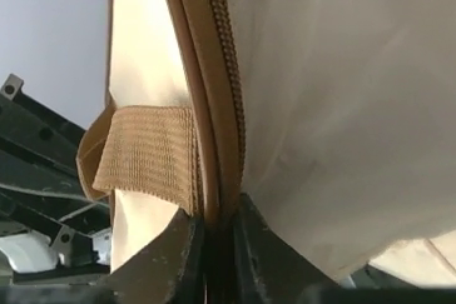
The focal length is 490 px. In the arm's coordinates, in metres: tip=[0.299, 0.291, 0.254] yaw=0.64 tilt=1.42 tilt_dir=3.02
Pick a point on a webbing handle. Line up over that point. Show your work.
Webbing handle: at (145, 153)
Going straight down, the gripper lands at: (269, 191)
Gap right in the picture ~ -0.008 m
Gap up in the picture ~ 0.012 m
Picture right, in the arm's axes = (cos(yaw), sin(yaw)) = (cos(0.64), sin(0.64)) = (0.802, 0.597)
Picture up, in the arm's axes = (-sin(yaw), cos(yaw)) = (-0.597, 0.802)
Move = gap right * picture right + gap up * picture up = -0.008 * (0.802, 0.597) + 0.012 * (-0.597, 0.802) = (-0.014, 0.005) m
Target = tip + move = (0.299, 0.291) + (-0.014, 0.005) = (0.285, 0.296) m
Length of the move = sqrt((-0.014)**2 + 0.005**2) = 0.015 m
Lined up before the move (within 0.02 m)? 0.015 < 0.02, so yes
